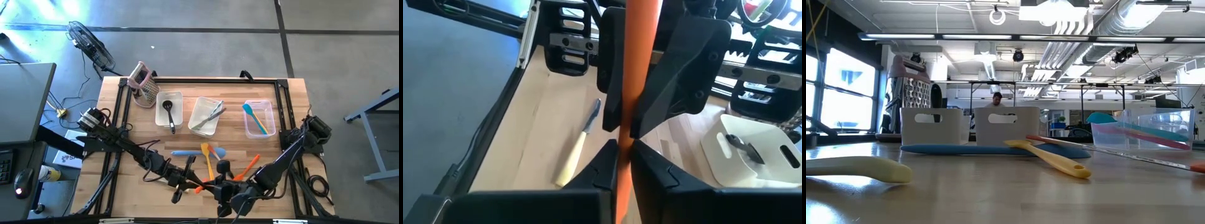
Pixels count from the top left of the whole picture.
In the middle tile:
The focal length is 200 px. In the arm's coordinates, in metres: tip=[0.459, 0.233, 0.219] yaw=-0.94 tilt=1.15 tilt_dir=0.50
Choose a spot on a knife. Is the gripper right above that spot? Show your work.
Knife: at (577, 149)
Going straight down, the gripper lands at: (626, 146)
Gap right in the image ≈ -0.003 m
Gap up in the image ≈ 0.133 m
Image right, in the arm's axes = (cos(yaw), sin(yaw)) = (cos(-0.94), sin(-0.94)) = (0.590, -0.808)
Image up, in the arm's axes = (-sin(yaw), cos(yaw)) = (0.808, 0.590)
Move = gap right × image right + gap up × image up = -0.003 × (0.590, -0.808) + 0.133 × (0.808, 0.590) = (0.106, 0.081) m
Goal = tip + move = (0.459, 0.233) + (0.106, 0.081) = (0.565, 0.314) m
Length of the move = √(0.106² + 0.081²) = 0.133 m
Lined up (within 0.02 m)? 0.133 ≥ 0.02, so no
